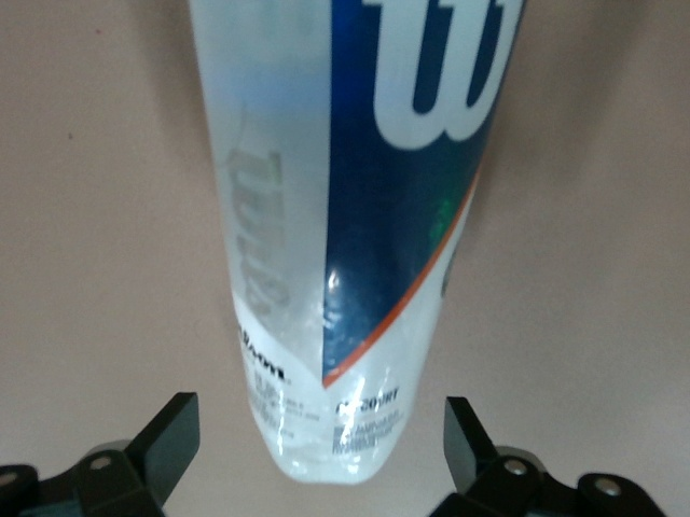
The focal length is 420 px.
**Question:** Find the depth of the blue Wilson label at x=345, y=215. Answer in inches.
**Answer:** 3.6 inches

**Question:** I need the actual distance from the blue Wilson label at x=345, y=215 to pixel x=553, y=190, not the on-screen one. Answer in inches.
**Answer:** 4.4 inches

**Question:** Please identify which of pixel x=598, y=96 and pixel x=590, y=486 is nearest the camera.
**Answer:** Pixel x=590, y=486

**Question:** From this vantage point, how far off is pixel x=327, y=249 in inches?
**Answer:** 3.8 inches

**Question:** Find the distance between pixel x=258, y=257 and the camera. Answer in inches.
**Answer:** 4.2 inches

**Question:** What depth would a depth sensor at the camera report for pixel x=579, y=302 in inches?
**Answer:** 8.0 inches

